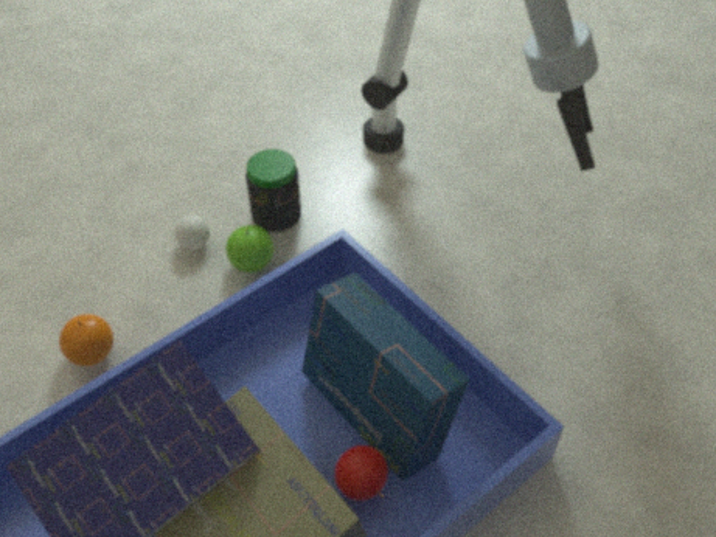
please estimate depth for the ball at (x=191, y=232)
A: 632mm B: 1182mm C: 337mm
B
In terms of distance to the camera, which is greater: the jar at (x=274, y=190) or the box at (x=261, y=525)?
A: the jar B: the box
A
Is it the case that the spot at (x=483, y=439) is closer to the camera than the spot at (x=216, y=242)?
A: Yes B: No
A
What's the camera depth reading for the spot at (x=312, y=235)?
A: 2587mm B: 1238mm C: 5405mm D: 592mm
B
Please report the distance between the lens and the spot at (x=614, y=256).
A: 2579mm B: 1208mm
B
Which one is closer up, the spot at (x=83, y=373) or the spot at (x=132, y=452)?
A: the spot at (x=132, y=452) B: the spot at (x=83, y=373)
A
